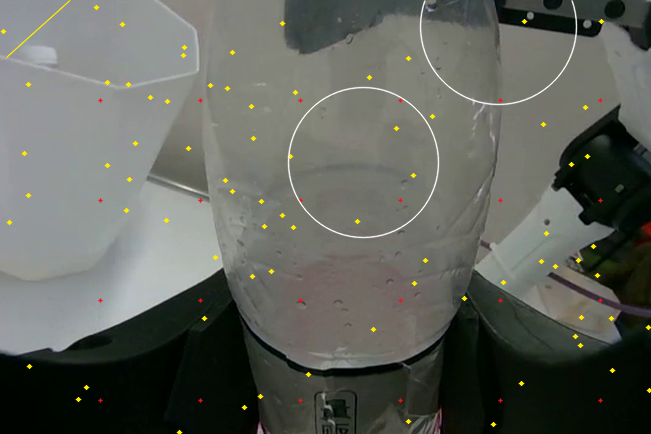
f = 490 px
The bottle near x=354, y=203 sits 7.4 cm from the gripper's fingertips.
